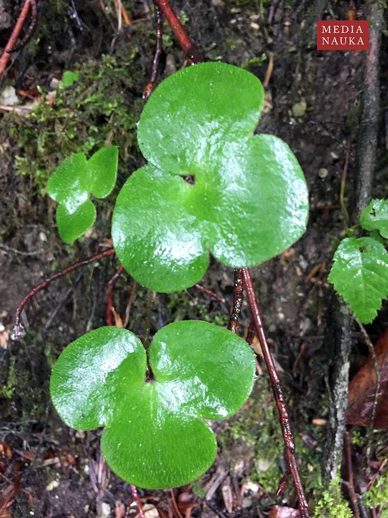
What distance separates the reddish stem near 48,281 from the camera?
A: 405 millimetres
B: 197 millimetres
Answer:
B
What's the minimum gripper opening that fits around the green plant shoot near 220,187?
A: 19 millimetres
B: 65 millimetres
C: 10 millimetres
D: 35 millimetres
Answer:
B
What gripper opening do I need for the reddish stem near 48,281?
Answer:
2 millimetres
Estimate depth: the green plant shoot near 220,187.
A: 79 millimetres
B: 156 millimetres
Answer:
B
What's the straight distance from the reddish stem near 48,281 over to the green plant shoot near 220,187?
A: 121 millimetres
B: 77 millimetres
Answer:
B
